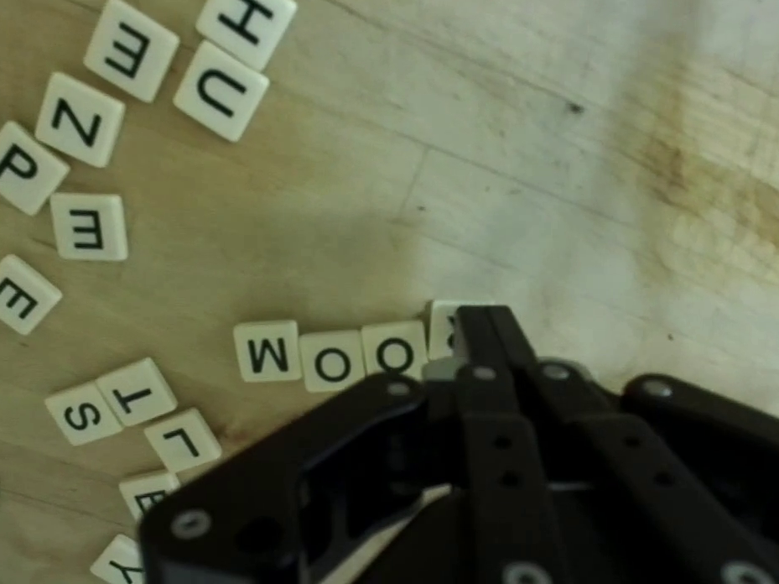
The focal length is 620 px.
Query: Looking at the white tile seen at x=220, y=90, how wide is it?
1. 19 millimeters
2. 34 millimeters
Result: 1
